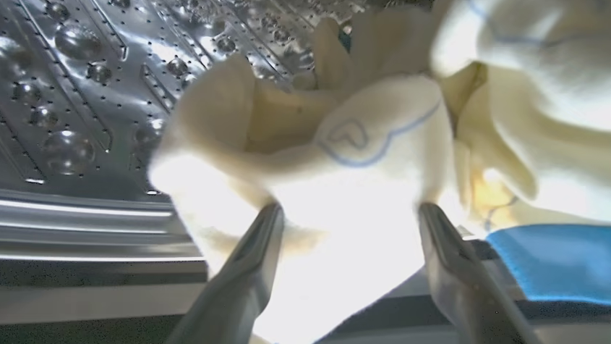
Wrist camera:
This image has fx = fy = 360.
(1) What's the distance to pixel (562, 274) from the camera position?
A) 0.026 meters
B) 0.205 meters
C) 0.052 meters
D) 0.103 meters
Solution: D
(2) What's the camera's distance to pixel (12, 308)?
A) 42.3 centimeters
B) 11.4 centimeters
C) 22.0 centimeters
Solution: B
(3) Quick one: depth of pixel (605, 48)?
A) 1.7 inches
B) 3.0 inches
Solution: B
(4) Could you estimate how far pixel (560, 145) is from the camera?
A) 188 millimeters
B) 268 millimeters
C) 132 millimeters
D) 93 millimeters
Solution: D
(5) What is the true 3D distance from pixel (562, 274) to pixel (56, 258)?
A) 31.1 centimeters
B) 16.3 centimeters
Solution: B
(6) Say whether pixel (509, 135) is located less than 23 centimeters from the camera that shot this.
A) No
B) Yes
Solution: B
